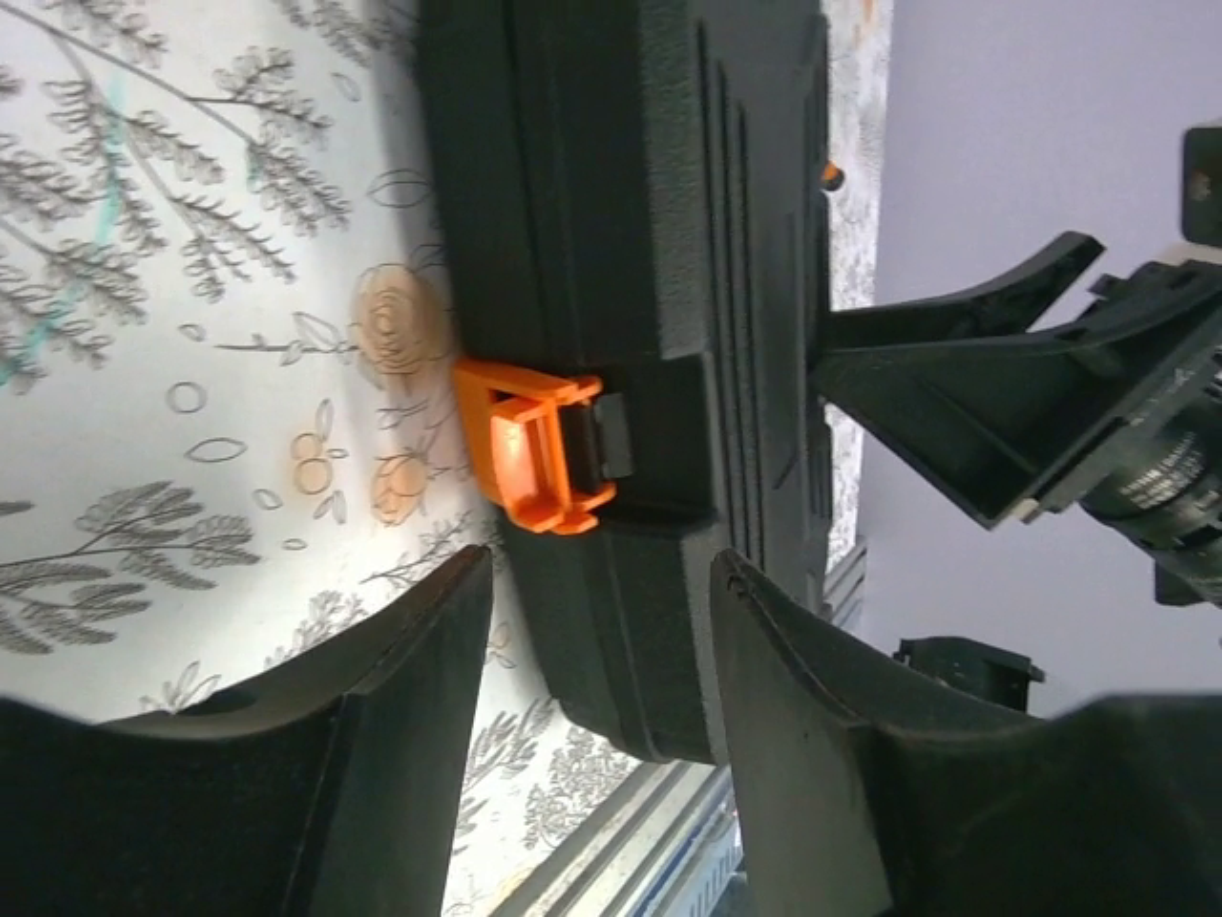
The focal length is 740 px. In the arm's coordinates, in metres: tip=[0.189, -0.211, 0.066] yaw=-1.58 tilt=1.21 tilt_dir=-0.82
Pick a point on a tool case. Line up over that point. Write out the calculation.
Tool case: at (631, 151)
Where the gripper would land: (382, 526)
Error right in the picture ≈ 0.012 m
Error up in the picture ≈ 0.081 m
Picture right, in the arm's axes = (cos(yaw), sin(yaw)) = (cos(-1.58), sin(-1.58)) = (-0.009, -1.000)
Picture up, in the arm's axes = (-sin(yaw), cos(yaw)) = (1.000, -0.009)
Move = error right × picture right + error up × picture up = 0.012 × (-0.009, -1.000) + 0.081 × (1.000, -0.009) = (0.081, -0.013) m
Target = tip + move = (0.189, -0.211) + (0.081, -0.013) = (0.270, -0.224) m
Distance to move = √(0.081² + (-0.013)²) = 0.082 m
Lined up before moving (within 0.02 m)? 0.082 ≥ 0.02, so no
